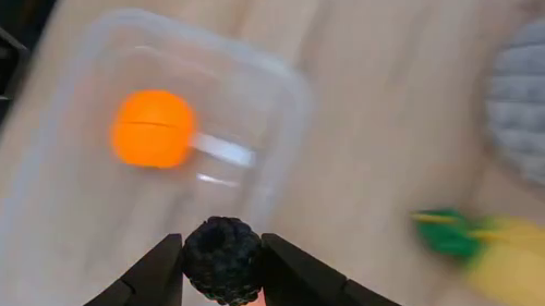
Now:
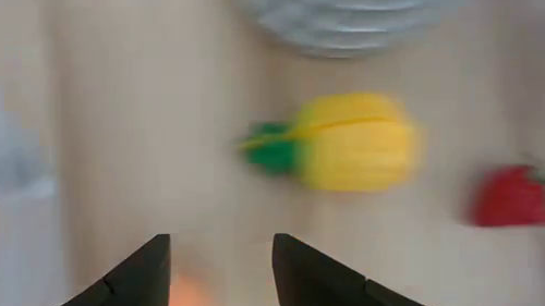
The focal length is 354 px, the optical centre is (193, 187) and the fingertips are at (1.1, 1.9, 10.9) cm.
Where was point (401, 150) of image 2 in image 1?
out of view
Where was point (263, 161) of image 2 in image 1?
[429, 237]
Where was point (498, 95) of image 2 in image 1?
out of view
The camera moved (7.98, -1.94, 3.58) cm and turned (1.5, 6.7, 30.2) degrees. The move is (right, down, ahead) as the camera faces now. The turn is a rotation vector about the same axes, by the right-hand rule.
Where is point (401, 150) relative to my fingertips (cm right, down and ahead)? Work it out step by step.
Match in image 1: out of view, so can't triangulate
Depth ≈ 15.5 cm
Right of the camera = (x − centre x) × depth / focal length = (401 − 193) × 15.5 / 354 = 9.1 cm
Down from the camera = (y − centre y) × depth / focal length = (150 − 187) × 15.5 / 354 = -1.6 cm
Offset = (right, down, depth) − fingertips = (9.1, -1.6, 15.5) − (1.1, 1.9, 10.9) = (8.0, -3.5, 4.6) cm
If I closed now, would that point be between the fingertips? no
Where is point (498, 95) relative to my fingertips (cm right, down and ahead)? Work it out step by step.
Match in image 1: out of view, so can't triangulate
Depth ≈ 19.6 cm
Right of the camera ≈ 17.1 cm
Down from the camera ≈ -5.2 cm
Offset = (right, down, depth) − fingertips = (17.1, -5.2, 19.6) − (1.1, 1.9, 10.9) = (16.0, -7.1, 8.7) cm
If I closed now, would that point be between the fingertips? no
